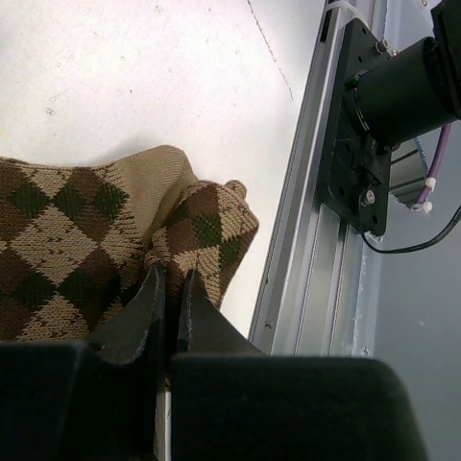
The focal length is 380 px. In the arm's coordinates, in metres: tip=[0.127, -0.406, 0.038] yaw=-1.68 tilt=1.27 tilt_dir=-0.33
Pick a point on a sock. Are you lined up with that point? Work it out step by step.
Sock: at (5, 230)
Where the gripper would land if it went straight down: (147, 287)
Error right in the picture ~ -0.063 m
Error up in the picture ~ 0.013 m
Picture right, in the arm's axes = (cos(yaw), sin(yaw)) = (cos(-1.68), sin(-1.68)) = (-0.109, -0.994)
Picture up, in the arm's axes = (-sin(yaw), cos(yaw)) = (0.994, -0.109)
Move = error right * picture right + error up * picture up = -0.063 * (-0.109, -0.994) + 0.013 * (0.994, -0.109) = (0.020, 0.061) m
Target = tip + move = (0.127, -0.406) + (0.020, 0.061) = (0.147, -0.345) m
Distance to move = sqrt(0.020**2 + 0.061**2) = 0.064 m
Lined up (within 0.02 m)? 0.064 >= 0.02, so no
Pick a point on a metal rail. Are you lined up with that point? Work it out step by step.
Metal rail: at (311, 240)
Where the gripper would land if it went straight down: (147, 287)
Error right in the picture ~ 0.116 m
Error up in the picture ~ 0.043 m
Picture right, in the arm's axes = (cos(yaw), sin(yaw)) = (cos(-1.68), sin(-1.68)) = (-0.109, -0.994)
Picture up, in the arm's axes = (-sin(yaw), cos(yaw)) = (0.994, -0.109)
Move = error right * picture right + error up * picture up = 0.116 * (-0.109, -0.994) + 0.043 * (0.994, -0.109) = (0.030, -0.120) m
Target = tip + move = (0.127, -0.406) + (0.030, -0.120) = (0.157, -0.526) m
Distance to move = sqrt(0.030**2 + (-0.120)**2) = 0.124 m
Lined up (within 0.02 m)? 0.124 >= 0.02, so no
